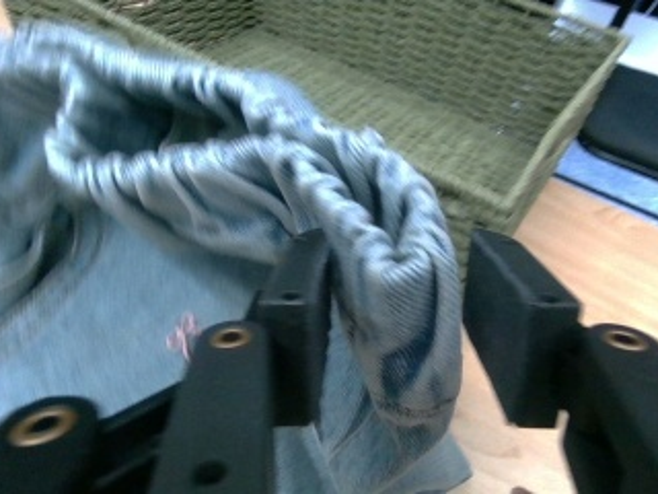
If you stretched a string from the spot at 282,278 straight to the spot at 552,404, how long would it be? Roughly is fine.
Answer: 5 cm
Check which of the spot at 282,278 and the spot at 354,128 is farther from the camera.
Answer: the spot at 354,128
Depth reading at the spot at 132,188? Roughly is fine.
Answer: 17 cm
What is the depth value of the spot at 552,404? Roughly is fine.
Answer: 8 cm
